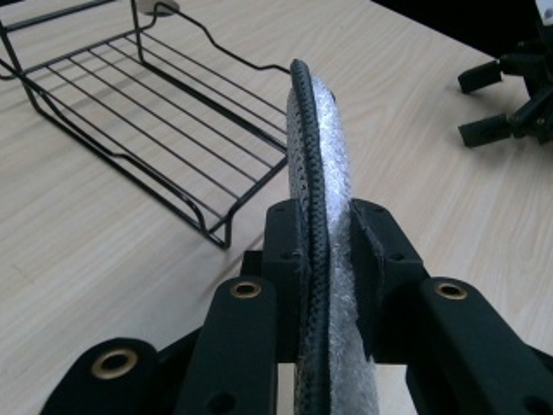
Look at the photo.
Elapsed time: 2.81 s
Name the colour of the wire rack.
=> Black
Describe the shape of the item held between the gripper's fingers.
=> It is thin and flat, seen edge-on, with a rounded top end.
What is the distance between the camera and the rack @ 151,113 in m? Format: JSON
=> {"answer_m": 0.319}
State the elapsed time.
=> 2.81 s
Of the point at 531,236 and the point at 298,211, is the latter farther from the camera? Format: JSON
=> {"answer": false}
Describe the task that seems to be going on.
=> A gripper is holding a thin padded item near a wire rack, possibly to place it there.
